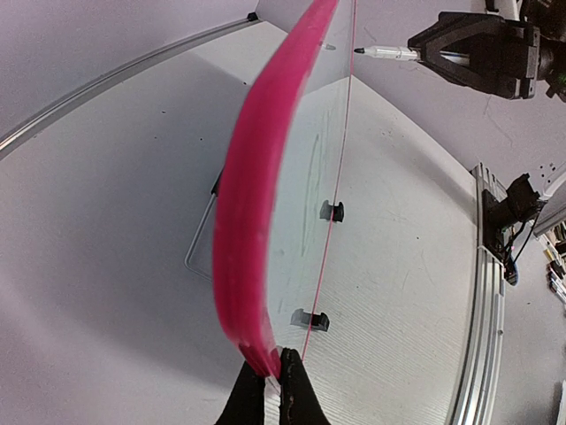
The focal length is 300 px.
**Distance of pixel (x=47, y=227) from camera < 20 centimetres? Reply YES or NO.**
NO.

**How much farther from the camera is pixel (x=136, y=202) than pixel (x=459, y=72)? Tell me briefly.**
Behind pixel (x=459, y=72), at a greater camera distance, sits pixel (x=136, y=202), by 13.1 centimetres.

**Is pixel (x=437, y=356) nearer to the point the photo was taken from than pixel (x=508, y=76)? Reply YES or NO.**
NO.

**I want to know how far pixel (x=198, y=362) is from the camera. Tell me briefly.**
Pixel (x=198, y=362) is at a depth of 25.8 centimetres.

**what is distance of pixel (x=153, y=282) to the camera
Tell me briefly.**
Looking through the camera, pixel (x=153, y=282) is about 28.1 centimetres away.

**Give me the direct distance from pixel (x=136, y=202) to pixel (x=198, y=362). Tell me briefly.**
Taking depth into account, pixel (x=136, y=202) and pixel (x=198, y=362) are 18.6 centimetres apart.

